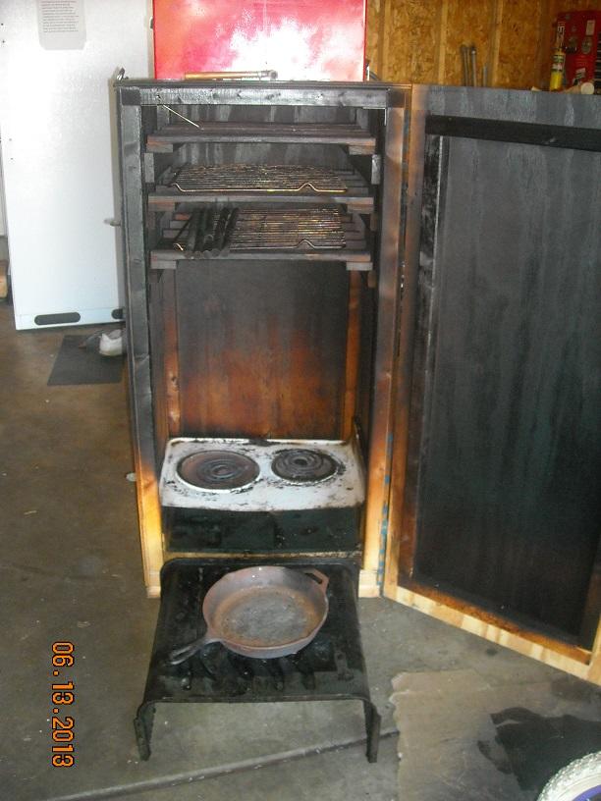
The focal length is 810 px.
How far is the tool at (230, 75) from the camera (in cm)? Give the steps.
Edge pixels: (184, 75), (277, 75)
Actual size across the view: about 22.0 cm
Size in pixels = 277 - 184 = 93 px
Distance = focal length * actual size / size in pixels = 810 * 22.0 / 93 = 191.6 cm
